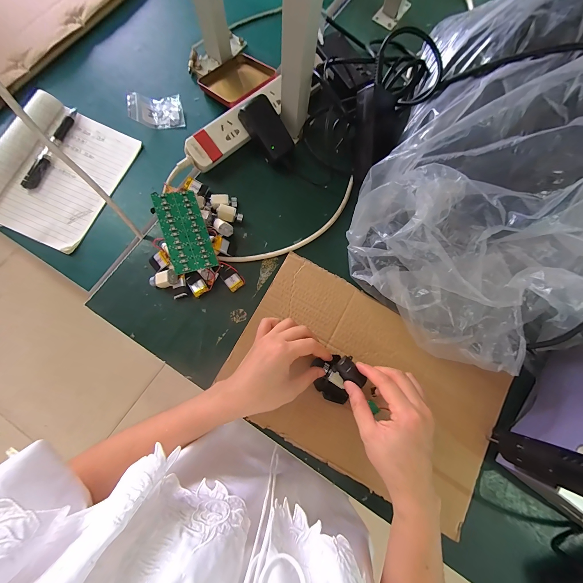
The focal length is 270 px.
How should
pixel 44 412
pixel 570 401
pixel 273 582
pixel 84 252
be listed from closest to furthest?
pixel 273 582
pixel 570 401
pixel 84 252
pixel 44 412

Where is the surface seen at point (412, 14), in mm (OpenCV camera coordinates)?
(228, -524, 503)

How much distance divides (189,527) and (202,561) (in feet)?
0.096

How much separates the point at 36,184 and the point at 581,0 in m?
0.701

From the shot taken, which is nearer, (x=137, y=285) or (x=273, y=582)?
(x=273, y=582)

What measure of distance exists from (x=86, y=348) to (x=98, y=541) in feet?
5.486

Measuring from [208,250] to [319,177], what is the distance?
211 millimetres

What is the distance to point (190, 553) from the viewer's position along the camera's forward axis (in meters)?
0.184

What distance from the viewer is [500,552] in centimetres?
32.2

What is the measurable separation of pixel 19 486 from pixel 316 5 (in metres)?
0.506

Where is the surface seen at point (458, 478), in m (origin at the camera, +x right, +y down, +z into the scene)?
(0.211, 0.237, 0.335)

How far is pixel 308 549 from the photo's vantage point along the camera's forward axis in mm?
228

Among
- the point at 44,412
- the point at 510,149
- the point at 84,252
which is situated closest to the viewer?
the point at 510,149

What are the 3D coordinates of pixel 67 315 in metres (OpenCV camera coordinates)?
(-1.136, 0.120, 1.344)

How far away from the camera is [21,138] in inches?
15.06

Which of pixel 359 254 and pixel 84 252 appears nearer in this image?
pixel 359 254

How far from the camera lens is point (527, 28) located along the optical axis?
297 mm

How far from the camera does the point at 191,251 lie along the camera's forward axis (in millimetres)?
329

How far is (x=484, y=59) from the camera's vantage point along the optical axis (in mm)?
319

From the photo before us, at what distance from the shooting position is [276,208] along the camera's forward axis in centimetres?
40.1

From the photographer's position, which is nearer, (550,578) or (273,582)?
(273,582)

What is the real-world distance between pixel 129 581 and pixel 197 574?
0.135 feet

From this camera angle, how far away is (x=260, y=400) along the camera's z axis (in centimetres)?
28.1
